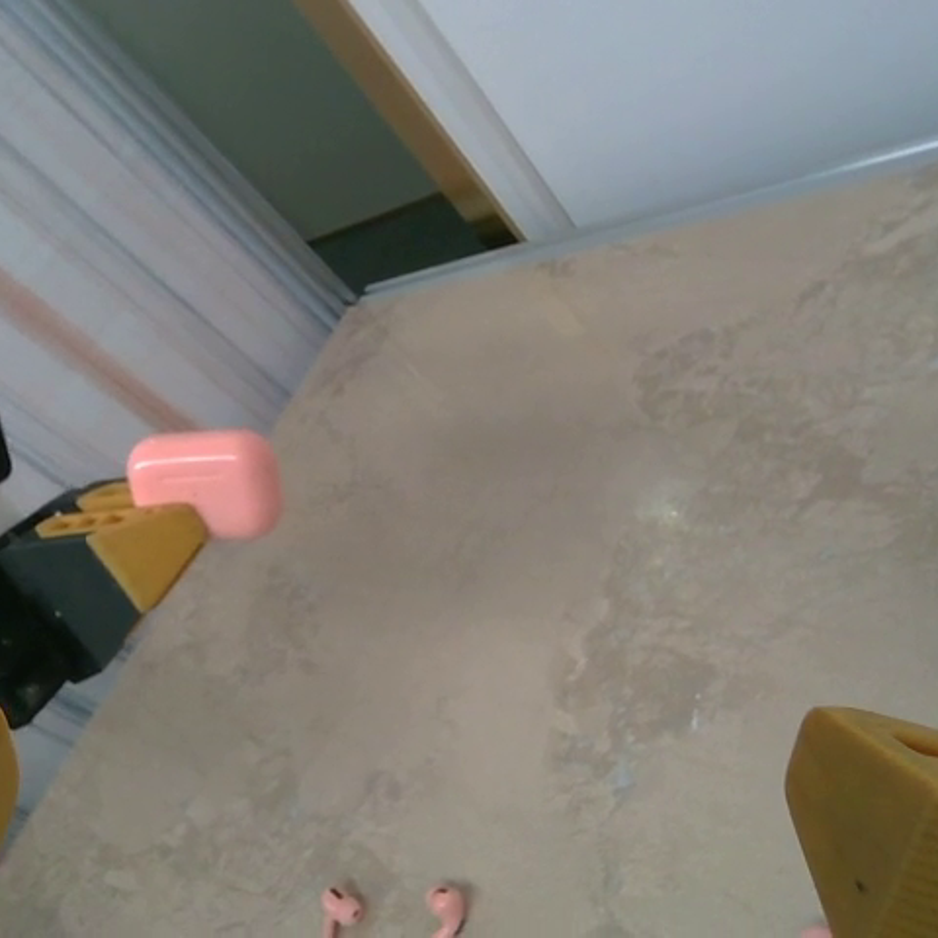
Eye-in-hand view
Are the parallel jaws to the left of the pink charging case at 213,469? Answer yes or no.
no
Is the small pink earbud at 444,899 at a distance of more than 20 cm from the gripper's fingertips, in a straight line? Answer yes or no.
yes
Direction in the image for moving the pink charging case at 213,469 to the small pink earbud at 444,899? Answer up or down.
down
